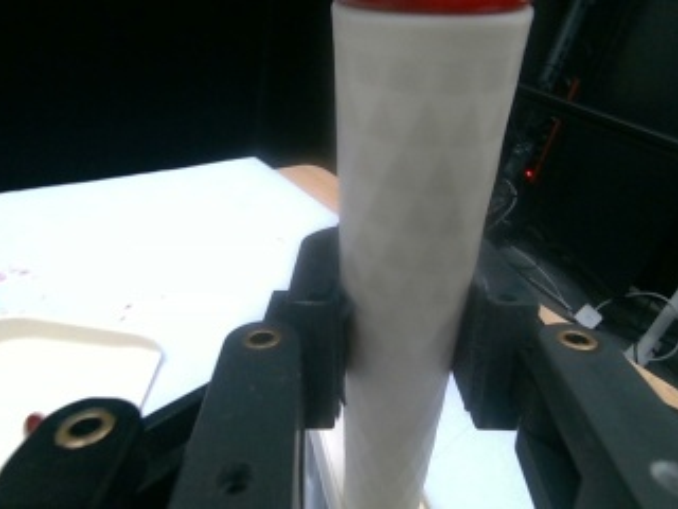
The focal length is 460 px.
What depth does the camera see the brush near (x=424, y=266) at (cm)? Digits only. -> 7
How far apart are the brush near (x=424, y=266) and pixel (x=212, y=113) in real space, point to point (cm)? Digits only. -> 133
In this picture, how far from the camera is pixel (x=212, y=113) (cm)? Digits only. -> 129
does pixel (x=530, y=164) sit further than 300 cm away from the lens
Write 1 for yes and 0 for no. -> 0
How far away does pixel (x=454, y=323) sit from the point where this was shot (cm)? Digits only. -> 8
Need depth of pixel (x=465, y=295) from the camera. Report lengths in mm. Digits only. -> 82
